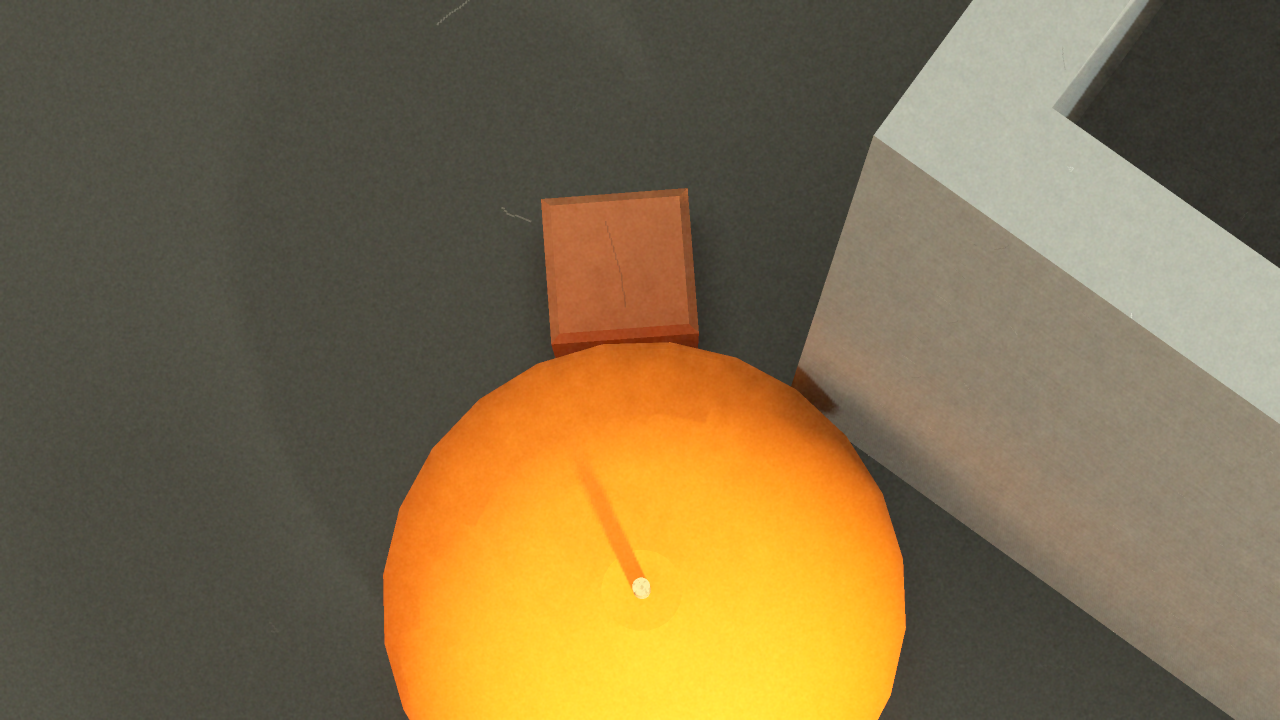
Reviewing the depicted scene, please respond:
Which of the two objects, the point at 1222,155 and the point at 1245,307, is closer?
the point at 1245,307

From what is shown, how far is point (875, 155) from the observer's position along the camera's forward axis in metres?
0.302

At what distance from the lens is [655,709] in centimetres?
43.4

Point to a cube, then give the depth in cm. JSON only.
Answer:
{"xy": [620, 270], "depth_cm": 49.1}

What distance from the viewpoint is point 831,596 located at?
0.443 metres

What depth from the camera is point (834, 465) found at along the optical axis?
17.85 inches

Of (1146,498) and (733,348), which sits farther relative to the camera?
(733,348)

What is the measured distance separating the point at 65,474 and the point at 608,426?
0.115 metres

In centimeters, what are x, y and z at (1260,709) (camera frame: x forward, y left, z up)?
(47.4, -9.7, -5.5)

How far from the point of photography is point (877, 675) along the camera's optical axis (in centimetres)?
45.3

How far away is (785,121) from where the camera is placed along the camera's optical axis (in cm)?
51.9

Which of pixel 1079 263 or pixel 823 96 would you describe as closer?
pixel 1079 263

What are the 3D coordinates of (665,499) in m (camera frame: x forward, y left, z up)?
(0.437, -0.004, -0.020)

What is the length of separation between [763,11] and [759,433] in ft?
0.336

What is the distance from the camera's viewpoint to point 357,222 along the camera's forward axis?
0.517 meters

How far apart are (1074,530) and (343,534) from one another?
135mm

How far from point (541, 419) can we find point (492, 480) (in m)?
0.012

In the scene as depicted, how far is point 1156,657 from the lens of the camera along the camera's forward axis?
0.500 metres
